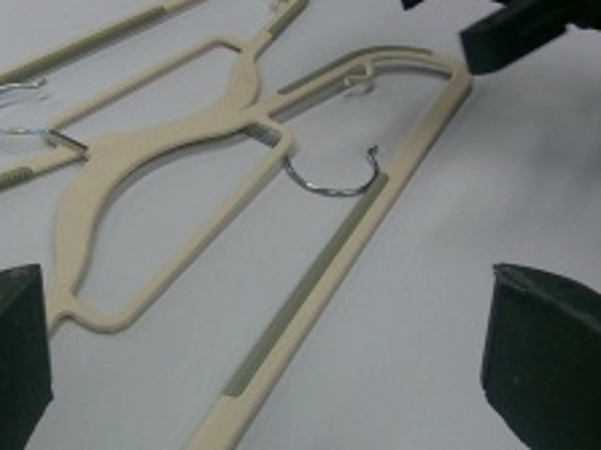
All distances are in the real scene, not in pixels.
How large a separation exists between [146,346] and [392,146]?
18.2 centimetres

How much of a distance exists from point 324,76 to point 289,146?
0.252ft

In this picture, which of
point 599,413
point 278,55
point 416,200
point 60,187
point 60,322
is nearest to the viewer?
point 599,413

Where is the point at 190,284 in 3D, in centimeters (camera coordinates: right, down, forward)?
(-4.5, 2.4, 23.2)

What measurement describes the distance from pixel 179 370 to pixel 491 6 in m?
0.41

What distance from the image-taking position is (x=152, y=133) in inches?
11.70

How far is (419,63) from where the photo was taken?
398 millimetres

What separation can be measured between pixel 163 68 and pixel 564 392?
0.31m

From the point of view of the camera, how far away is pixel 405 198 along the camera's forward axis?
29.8 cm

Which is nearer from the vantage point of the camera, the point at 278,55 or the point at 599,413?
the point at 599,413

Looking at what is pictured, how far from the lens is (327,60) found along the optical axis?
0.39m

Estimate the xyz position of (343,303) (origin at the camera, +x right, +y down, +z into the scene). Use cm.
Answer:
(1.7, 3.2, 24.1)

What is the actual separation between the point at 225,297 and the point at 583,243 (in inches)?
6.90

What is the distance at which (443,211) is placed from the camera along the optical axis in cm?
29.5

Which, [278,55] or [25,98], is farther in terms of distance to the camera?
[278,55]

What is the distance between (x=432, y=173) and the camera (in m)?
0.32

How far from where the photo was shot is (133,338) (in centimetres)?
20.8

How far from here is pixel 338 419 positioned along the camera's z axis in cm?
20.1

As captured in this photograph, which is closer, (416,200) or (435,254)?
(435,254)

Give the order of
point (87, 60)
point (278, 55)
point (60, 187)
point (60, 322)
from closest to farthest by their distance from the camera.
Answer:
point (60, 322), point (60, 187), point (87, 60), point (278, 55)

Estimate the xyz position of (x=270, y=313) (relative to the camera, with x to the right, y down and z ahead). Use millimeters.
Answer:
(-12, 35, 229)

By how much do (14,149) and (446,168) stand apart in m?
0.22

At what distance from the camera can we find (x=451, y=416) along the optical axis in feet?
0.69
